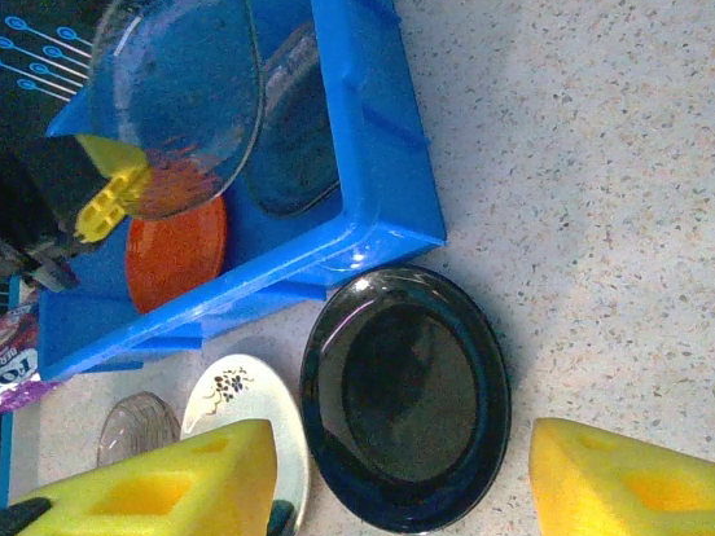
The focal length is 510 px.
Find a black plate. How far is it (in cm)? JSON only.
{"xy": [406, 394], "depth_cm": 30.3}
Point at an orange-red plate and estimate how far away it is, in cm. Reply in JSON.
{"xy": [175, 254], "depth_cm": 46.2}
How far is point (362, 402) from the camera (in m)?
0.322
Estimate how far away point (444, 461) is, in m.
0.280
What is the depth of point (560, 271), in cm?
26.2
